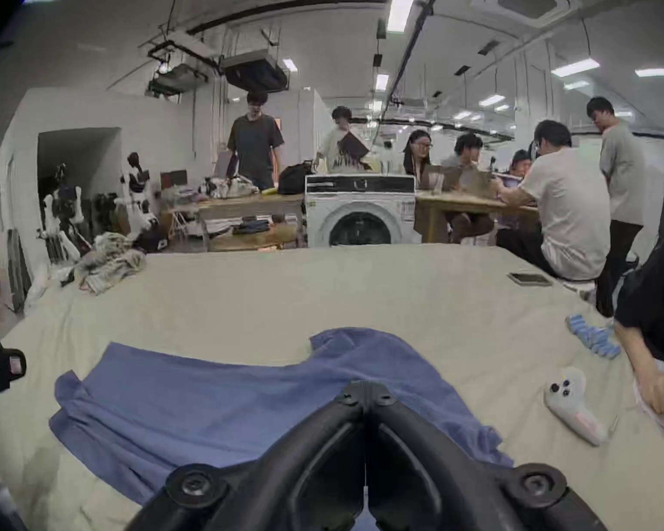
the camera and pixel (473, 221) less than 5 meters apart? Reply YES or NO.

YES

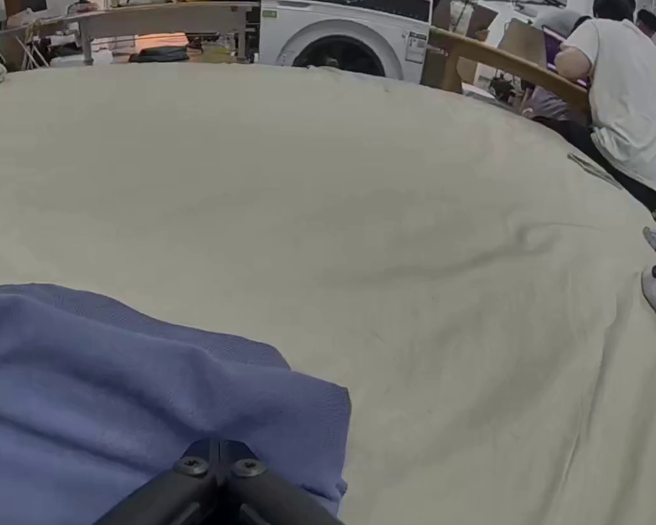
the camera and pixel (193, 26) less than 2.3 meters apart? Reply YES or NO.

YES

